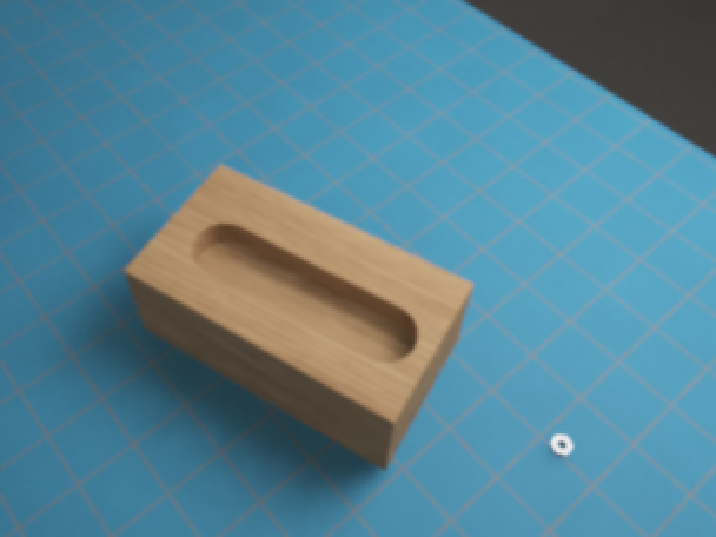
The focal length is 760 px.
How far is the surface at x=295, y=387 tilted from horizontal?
About 90 deg
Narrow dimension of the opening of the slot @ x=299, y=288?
About 3.7 cm
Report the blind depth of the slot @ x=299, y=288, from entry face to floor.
About 1.9 cm
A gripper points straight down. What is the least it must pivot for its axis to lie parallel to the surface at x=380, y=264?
About 90 deg
